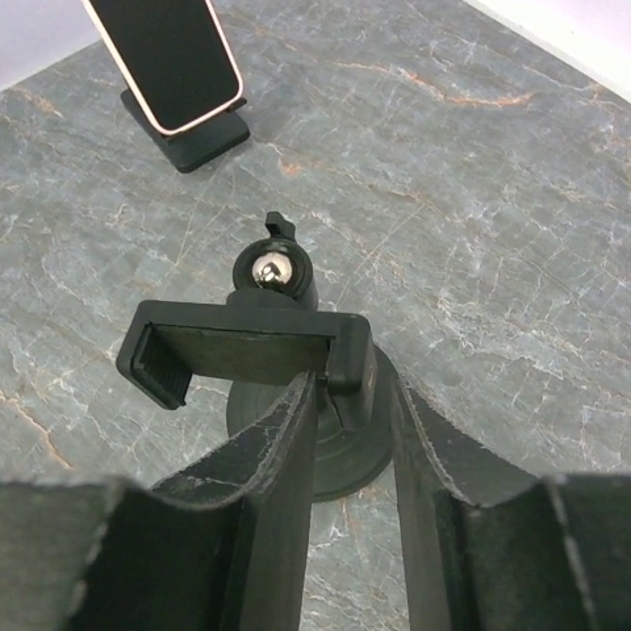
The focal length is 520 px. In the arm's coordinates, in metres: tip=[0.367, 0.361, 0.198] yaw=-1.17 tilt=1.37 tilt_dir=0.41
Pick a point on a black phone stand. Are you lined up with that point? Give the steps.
Black phone stand: at (188, 150)
Spot straight below the gripper: (353, 388)
Gap right in the image ~ -0.139 m
Gap up in the image ~ 0.270 m
Image right, in the arm's axes = (cos(yaw), sin(yaw)) = (cos(-1.17), sin(-1.17)) = (0.390, -0.921)
Image up, in the arm's axes = (-sin(yaw), cos(yaw)) = (0.921, 0.390)
Move = gap right * image right + gap up * image up = -0.139 * (0.390, -0.921) + 0.270 * (0.921, 0.390) = (0.194, 0.233) m
Goal = tip + move = (0.367, 0.361) + (0.194, 0.233) = (0.561, 0.594) m
Length of the move = sqrt(0.194**2 + 0.233**2) = 0.303 m
Lined up (within 0.02 m)? 0.303 >= 0.02, so no
